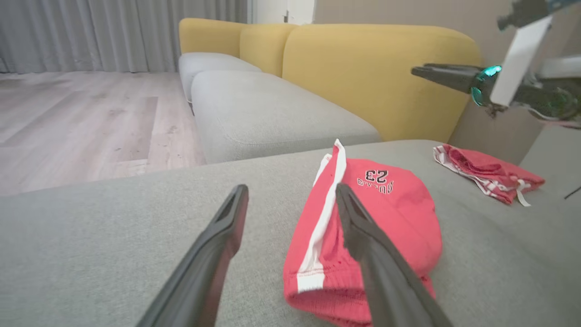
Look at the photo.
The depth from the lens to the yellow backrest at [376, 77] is 829 mm.
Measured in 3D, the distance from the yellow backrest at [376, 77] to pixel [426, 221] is 718 mm.
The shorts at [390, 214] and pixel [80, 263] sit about 323 mm from each other.
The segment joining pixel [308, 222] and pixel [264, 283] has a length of 71 mm.
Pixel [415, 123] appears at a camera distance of 755 mm.
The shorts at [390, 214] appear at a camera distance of 252 mm.
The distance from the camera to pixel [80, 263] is 206 mm.
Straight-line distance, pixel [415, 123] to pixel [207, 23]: 2411 mm.
